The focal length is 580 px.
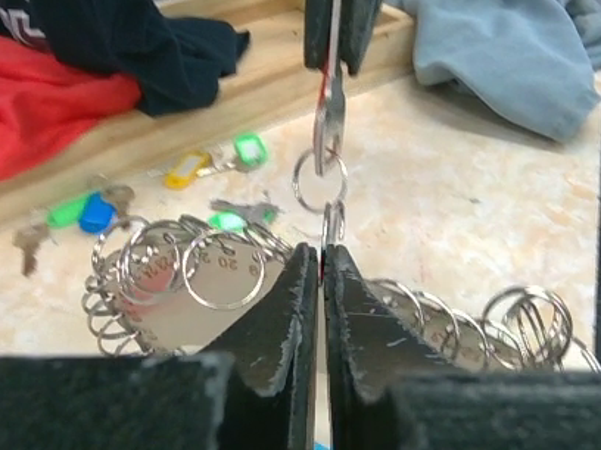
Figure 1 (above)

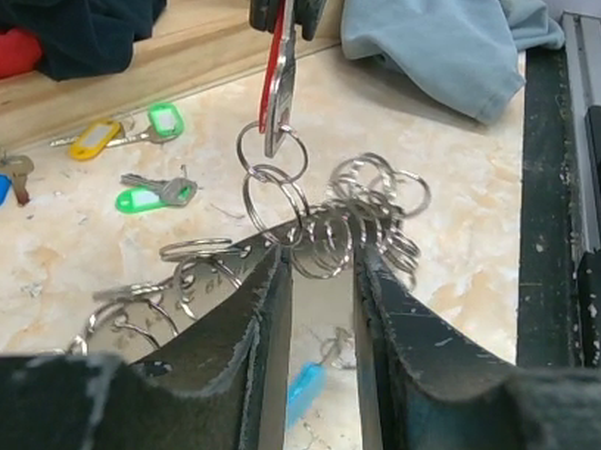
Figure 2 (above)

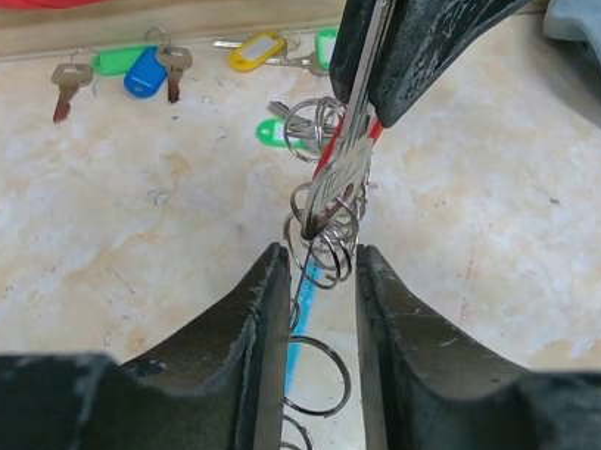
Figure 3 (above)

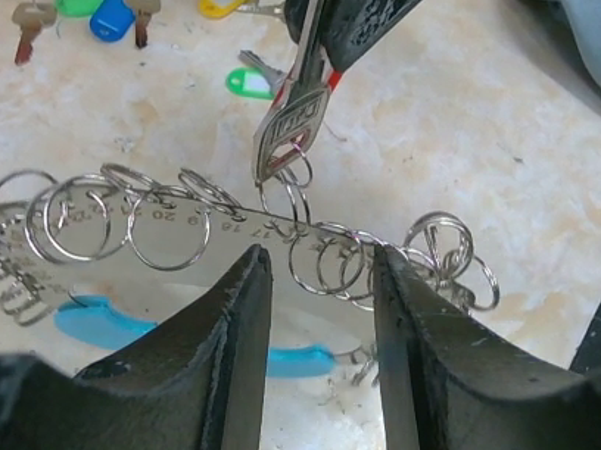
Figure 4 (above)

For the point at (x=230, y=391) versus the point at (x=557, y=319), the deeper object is the point at (x=557, y=319).
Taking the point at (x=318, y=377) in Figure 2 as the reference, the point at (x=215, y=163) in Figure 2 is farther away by 0.119 meters.
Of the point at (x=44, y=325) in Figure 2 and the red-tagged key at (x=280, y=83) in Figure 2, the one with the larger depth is the point at (x=44, y=325) in Figure 2.
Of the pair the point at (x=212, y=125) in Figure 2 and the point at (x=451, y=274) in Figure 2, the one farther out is the point at (x=212, y=125) in Figure 2.
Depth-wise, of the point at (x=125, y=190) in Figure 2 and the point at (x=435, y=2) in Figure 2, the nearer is the point at (x=125, y=190) in Figure 2.
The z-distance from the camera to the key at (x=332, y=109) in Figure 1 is 0.148 meters.
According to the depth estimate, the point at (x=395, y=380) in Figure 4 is 0.098 meters from the camera.
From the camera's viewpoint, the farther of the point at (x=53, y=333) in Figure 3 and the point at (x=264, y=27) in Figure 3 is the point at (x=264, y=27) in Figure 3.
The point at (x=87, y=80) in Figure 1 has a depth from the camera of 0.438 meters.
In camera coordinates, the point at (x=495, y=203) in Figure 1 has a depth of 0.414 meters.
